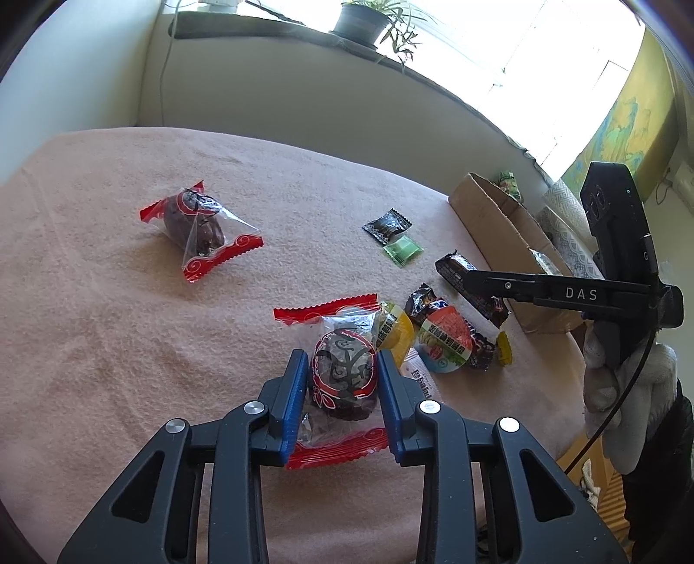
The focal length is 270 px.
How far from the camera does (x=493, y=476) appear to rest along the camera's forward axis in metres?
0.054

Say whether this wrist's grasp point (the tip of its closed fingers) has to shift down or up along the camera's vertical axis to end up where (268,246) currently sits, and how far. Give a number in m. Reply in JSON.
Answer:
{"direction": "up", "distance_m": 0.065}

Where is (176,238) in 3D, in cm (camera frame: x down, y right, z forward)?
(-3.2, -10.4, 14.3)

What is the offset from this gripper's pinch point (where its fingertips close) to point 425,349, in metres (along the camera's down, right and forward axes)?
(0.007, 0.057, 0.042)

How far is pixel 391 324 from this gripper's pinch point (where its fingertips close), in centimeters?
4.3

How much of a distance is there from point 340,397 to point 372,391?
0.014 meters

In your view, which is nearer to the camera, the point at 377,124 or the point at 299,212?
the point at 299,212

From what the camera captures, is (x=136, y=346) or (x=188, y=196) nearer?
(x=136, y=346)

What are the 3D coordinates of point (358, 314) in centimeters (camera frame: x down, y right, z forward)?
(1.2, 0.8, 12.8)

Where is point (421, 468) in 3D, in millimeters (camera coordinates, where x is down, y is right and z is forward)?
(102, 45, 122)

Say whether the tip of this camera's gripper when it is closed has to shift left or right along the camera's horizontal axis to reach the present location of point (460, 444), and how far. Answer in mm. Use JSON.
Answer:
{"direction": "right", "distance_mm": 33}

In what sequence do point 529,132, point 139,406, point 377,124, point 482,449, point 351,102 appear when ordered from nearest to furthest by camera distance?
point 482,449 < point 139,406 < point 351,102 < point 377,124 < point 529,132

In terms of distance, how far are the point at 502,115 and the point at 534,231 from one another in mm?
1624

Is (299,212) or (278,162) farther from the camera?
(278,162)

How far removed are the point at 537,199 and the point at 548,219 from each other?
138mm

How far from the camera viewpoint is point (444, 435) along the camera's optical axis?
6.4 centimetres

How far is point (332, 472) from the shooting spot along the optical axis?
0.351ft

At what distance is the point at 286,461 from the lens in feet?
0.220

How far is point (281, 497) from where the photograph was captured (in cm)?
9.1

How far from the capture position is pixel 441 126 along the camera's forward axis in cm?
67.0

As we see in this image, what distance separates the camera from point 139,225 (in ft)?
0.483

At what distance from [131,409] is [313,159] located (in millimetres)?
313

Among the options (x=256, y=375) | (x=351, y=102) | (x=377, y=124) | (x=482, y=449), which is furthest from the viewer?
(x=377, y=124)

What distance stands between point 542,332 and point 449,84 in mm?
1583

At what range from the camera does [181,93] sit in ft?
1.442

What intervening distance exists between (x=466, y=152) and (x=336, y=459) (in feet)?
3.123

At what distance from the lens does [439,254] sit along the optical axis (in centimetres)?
27.4
